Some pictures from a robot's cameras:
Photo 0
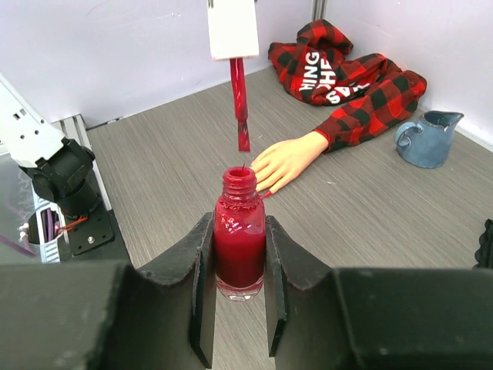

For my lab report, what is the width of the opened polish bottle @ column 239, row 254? That'd be about 19 millimetres.
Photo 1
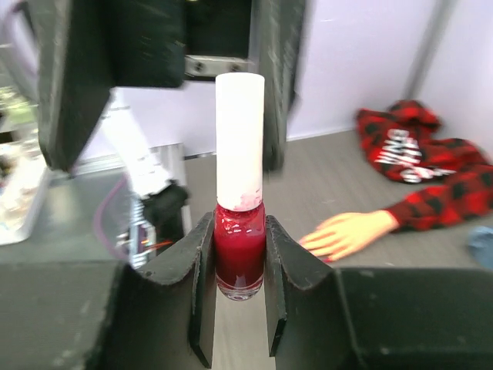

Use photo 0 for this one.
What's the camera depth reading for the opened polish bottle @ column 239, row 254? That's 110 millimetres.
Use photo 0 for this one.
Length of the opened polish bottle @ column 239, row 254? Best guess, 53 millimetres.
